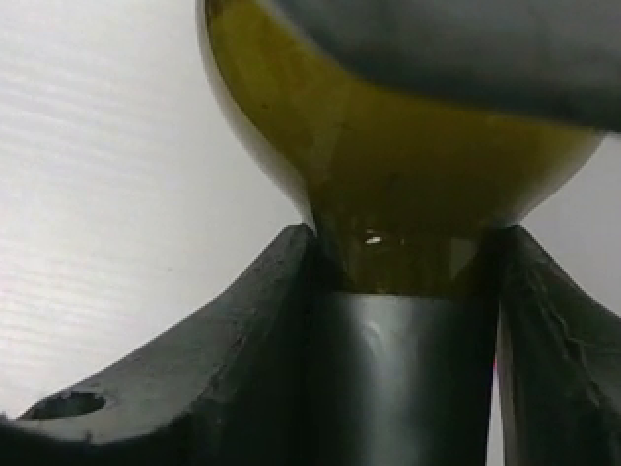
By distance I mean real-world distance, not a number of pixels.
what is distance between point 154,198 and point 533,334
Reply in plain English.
Looks like 8.9 in.
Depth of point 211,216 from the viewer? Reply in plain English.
12.3 in or so.
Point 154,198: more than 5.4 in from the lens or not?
Yes
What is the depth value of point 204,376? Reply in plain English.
3.4 in, roughly.
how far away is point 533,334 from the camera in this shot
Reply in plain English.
Depth: 3.9 in.
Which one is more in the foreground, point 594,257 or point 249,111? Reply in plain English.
The closer one is point 249,111.
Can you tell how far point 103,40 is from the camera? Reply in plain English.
It's 11.9 in away.
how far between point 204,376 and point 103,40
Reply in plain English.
9.5 in
